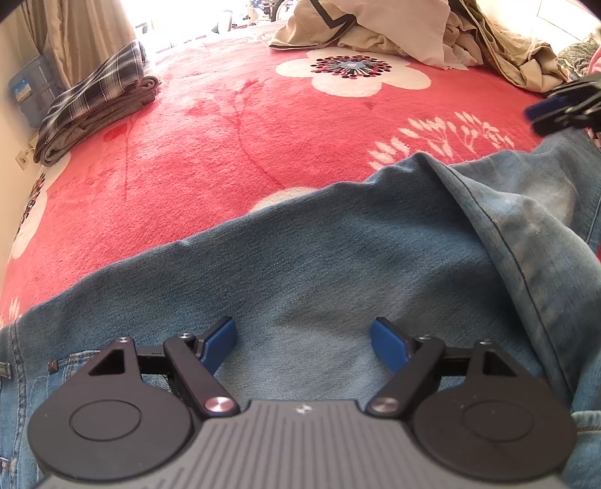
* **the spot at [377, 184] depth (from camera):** 0.179 metres
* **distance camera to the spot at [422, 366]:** 0.076 metres
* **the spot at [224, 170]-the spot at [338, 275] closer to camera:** the spot at [338, 275]
